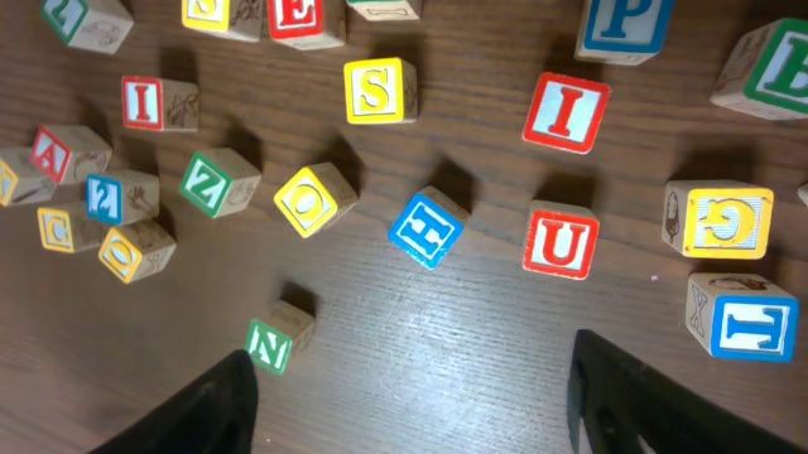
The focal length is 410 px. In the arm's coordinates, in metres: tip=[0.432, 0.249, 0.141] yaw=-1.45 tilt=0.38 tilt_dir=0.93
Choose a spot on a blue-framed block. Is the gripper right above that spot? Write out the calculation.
Blue-framed block: pixel (424, 231)
Where the gripper would land: (473, 245)
Offset right in the image ≈ -0.022 m
Offset up in the image ≈ 0.013 m
Image right, in the arm's axes = (cos(yaw), sin(yaw)) = (cos(-1.45), sin(-1.45)) = (0.121, -0.993)
Image up, in the arm's axes = (-sin(yaw), cos(yaw)) = (0.993, 0.121)
Move = offset right × image right + offset up × image up = -0.022 × (0.121, -0.993) + 0.013 × (0.993, 0.121) = (0.010, 0.023) m
Goal = tip + move = (0.432, 0.249) + (0.010, 0.023) = (0.442, 0.272) m
Length of the move = √(0.010² + 0.023²) = 0.025 m
Lined up (within 0.02 m)? 0.025 ≥ 0.02, so no
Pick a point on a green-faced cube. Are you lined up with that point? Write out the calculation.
Green-faced cube: pixel (222, 178)
Where the gripper would land: (473, 245)
Offset right in the image ≈ -0.141 m
Offset up in the image ≈ 0.036 m
Image right, in the arm's axes = (cos(yaw), sin(yaw)) = (cos(-1.45), sin(-1.45)) = (0.121, -0.993)
Image up, in the arm's axes = (-sin(yaw), cos(yaw)) = (0.993, 0.121)
Move = offset right × image right + offset up × image up = -0.141 × (0.121, -0.993) + 0.036 × (0.993, 0.121) = (0.019, 0.144) m
Goal = tip + move = (0.432, 0.249) + (0.019, 0.144) = (0.451, 0.393) m
Length of the move = √(0.019² + 0.144²) = 0.145 m
Lined up (within 0.02 m)? 0.145 ≥ 0.02, so no
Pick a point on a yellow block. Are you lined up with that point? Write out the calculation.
Yellow block: pixel (374, 76)
Where the gripper would land: (473, 245)
Offset right in the image ≈ -0.047 m
Offset up in the image ≈ 0.088 m
Image right, in the arm's axes = (cos(yaw), sin(yaw)) = (cos(-1.45), sin(-1.45)) = (0.121, -0.993)
Image up, in the arm's axes = (-sin(yaw), cos(yaw)) = (0.993, 0.121)
Move = offset right × image right + offset up × image up = -0.047 × (0.121, -0.993) + 0.088 × (0.993, 0.121) = (0.082, 0.057) m
Goal = tip + move = (0.432, 0.249) + (0.082, 0.057) = (0.514, 0.306) m
Length of the move = √(0.082² + 0.057²) = 0.100 m
Lined up (within 0.02 m)? 0.100 ≥ 0.02, so no
